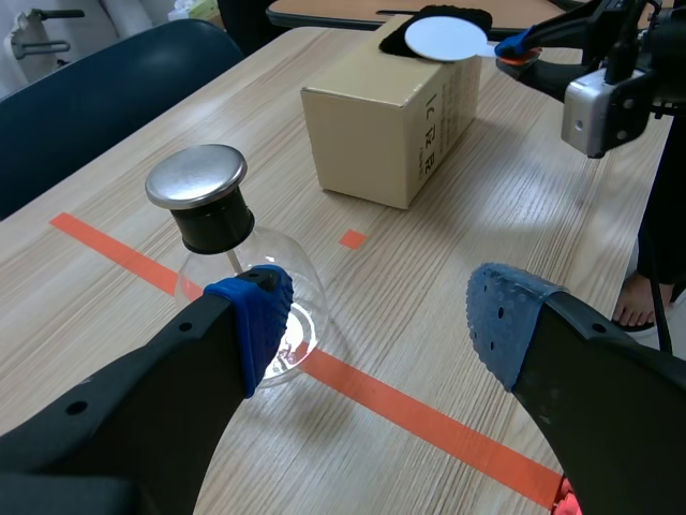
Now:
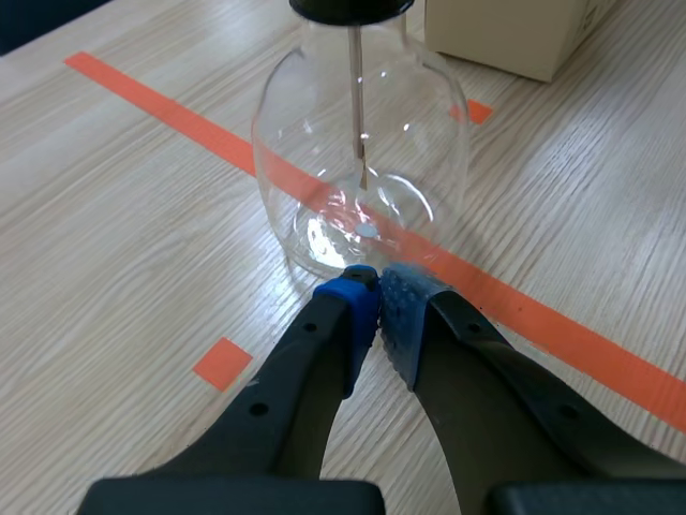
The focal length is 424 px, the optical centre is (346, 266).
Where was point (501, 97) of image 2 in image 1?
[373, 224]
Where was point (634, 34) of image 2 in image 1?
[468, 166]
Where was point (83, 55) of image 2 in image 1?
[64, 215]
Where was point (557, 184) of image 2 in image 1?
[406, 292]
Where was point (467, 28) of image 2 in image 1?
[344, 178]
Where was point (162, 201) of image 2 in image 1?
[128, 334]
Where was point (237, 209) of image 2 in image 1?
hidden
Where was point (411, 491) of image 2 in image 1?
out of view
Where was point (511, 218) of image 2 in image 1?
[372, 323]
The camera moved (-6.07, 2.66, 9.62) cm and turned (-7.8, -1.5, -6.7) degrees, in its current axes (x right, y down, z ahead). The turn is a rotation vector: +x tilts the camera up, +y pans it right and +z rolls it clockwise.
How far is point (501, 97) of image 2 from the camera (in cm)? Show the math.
In image 1: (373, 224)
Lens distortion: small
Corrected for the turn = (373, 224) rotated by (7.8, 1.5, 6.7) degrees = (393, 169)
Parallax in x = 393 - 501 = -108 px
Pixels from centre = 393 - 346 = 47 px
Depth = (focal length · move right - pixels from centre · move ahead) / parallax = (424 · (-6.07) - 47 · 9.62) / (-108) = (-2573.68 - 452.14) / (-108) = -3025.82 / (-108) = 28.0 cm
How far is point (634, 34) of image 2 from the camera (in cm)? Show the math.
In image 1: (468, 166)
Lens distortion: small
Corrected for the turn = (468, 166) rotated by (7.8, 1.5, 6.7) degrees = (500, 118)
Parallax in x = 500 - 634 = -134 px
Pixels from centre = 500 - 346 = 154 px
Depth = (focal length · move right - pixels from centre · move ahead) / parallax = (424 · (-6.07) - 154 · 9.62) / (-134) = (-2573.68 - 1481.48) / (-134) = -4055.16 / (-134) = 30.3 cm
